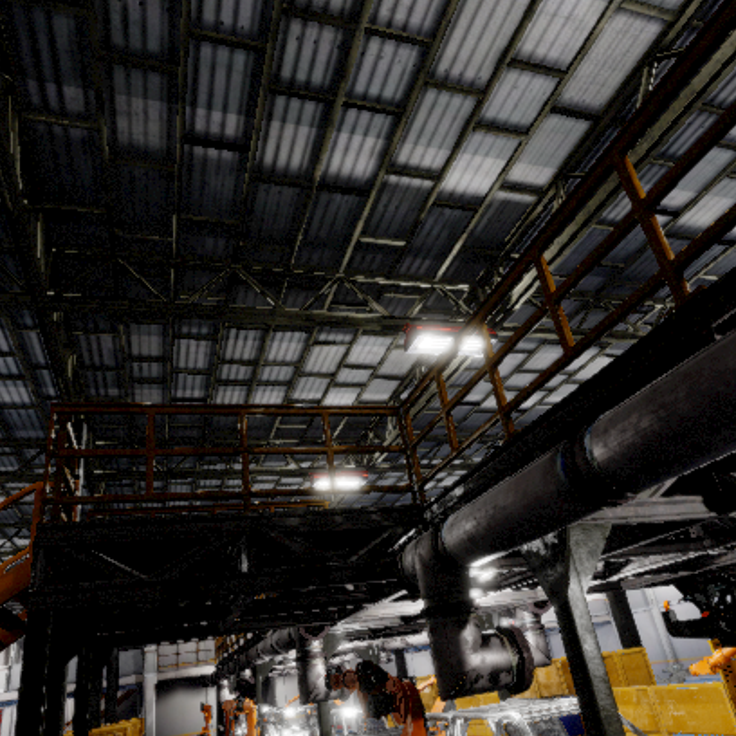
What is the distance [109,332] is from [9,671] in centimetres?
2512

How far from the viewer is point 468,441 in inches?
226

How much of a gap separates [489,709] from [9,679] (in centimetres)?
2789

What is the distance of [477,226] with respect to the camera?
10153 mm

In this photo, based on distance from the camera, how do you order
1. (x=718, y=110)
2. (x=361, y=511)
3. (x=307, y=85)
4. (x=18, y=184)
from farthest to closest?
(x=718, y=110) → (x=307, y=85) → (x=18, y=184) → (x=361, y=511)

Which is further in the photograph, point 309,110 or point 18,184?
point 309,110

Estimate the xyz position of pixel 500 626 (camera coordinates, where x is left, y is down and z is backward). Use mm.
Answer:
(-1250, 2466, -5361)

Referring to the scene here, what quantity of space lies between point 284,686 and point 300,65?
3440 cm

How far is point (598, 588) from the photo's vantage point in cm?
1150

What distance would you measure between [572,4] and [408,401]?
501 cm

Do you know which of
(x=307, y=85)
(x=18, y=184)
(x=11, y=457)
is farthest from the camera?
(x=11, y=457)

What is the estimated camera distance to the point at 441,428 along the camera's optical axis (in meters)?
18.1

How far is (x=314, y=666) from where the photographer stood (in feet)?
32.2

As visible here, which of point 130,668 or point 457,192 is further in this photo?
point 130,668

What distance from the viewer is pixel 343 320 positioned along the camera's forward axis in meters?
10.0

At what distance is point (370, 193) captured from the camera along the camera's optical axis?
29.6 ft

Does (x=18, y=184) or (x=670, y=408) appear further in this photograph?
(x=18, y=184)

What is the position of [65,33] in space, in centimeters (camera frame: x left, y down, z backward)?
(330, -362, -644)

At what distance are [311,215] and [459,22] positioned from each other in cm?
343

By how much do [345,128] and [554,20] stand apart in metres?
2.81

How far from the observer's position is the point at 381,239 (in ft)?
32.8

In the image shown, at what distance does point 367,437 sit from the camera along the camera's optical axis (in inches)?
685

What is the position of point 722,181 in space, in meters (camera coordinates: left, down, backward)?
(-5.96, -3.11, -10.10)
